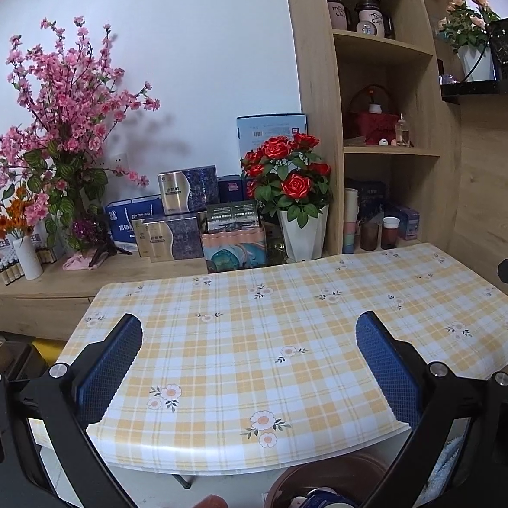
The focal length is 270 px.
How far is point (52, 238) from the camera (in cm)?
95.8
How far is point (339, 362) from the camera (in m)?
0.444
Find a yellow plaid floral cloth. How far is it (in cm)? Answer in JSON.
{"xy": [249, 373], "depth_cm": 44.8}
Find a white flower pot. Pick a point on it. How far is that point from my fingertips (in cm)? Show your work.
Where the fingertips would meet: pixel (246, 307), depth ≈ 13.1 cm
White flower pot: pixel (303, 242), depth ≈ 85.0 cm
Ahead = object depth − fingertip depth = 85.0 − 13.1 = 71.9 cm
Right of the fingertips ≈ 18.1 cm
Down from the fingertips ≈ -2.2 cm
Total distance = √(ahead² + right² + down²) = √(71.9² + 18.1² + (-2.2)²) = 74.2 cm
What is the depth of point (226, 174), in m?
1.091
